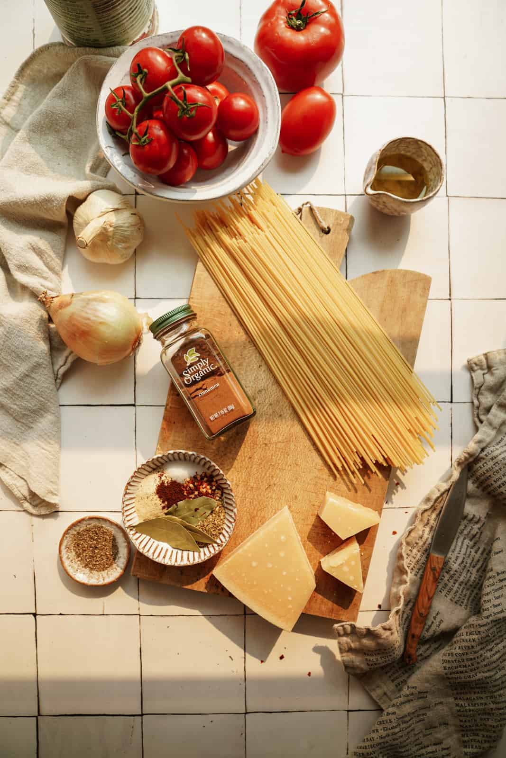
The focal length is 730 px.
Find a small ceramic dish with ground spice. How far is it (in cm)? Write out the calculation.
Position in the image: (176, 508)
Edges: (159, 455), (198, 563)
Size in the image = √((198 - 159)² + (563 - 455)²) = 115 px
Physical size ≈ 9.6 cm
Distance = focal length × physical size / size in the image = 730 × 9.6 / 115 = 60.9 cm
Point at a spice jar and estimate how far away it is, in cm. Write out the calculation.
Position in the image: (201, 372)
Edges: (166, 313), (231, 427)
Size in the image = √((231 - 166)² + (427 - 313)²) = 131 px
Physical size ≈ 10.7 cm
Distance = focal length × physical size / size in the image = 730 × 10.7 / 131 = 59.6 cm
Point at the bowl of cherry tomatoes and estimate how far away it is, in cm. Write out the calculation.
Position in the image: (189, 116)
Edges: (96, 121), (280, 112)
Size in the image = √((280 - 96)² + (121 - 112)²) = 184 px
Physical size ≈ 14.7 cm
Distance = focal length × physical size / size in the image = 730 × 14.7 / 184 = 58.3 cm
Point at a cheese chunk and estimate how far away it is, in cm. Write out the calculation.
Position in the image: (271, 572)
Edges: (266, 521), (275, 625)
Size in the image = √((275 - 266)² + (625 - 521)²) = 104 px
Physical size ≈ 8.6 cm
Distance = focal length × physical size / size in the image = 730 × 8.6 / 104 = 60.4 cm
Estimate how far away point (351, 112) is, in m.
0.673
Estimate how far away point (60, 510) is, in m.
0.655
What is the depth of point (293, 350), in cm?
62.4
